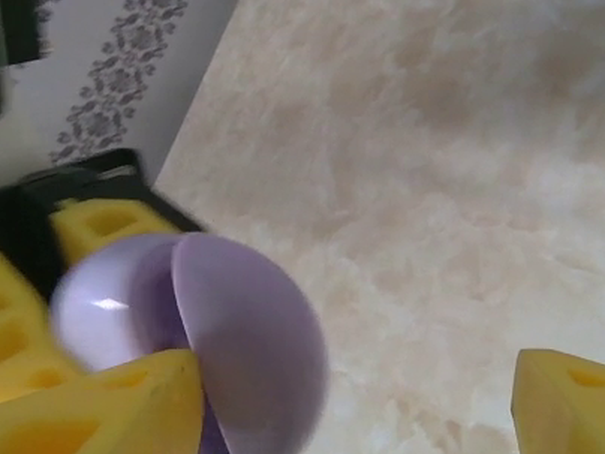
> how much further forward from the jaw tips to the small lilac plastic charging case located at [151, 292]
9 millimeters
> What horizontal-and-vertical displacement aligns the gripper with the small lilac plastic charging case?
left by 34 millimeters; up by 10 millimeters
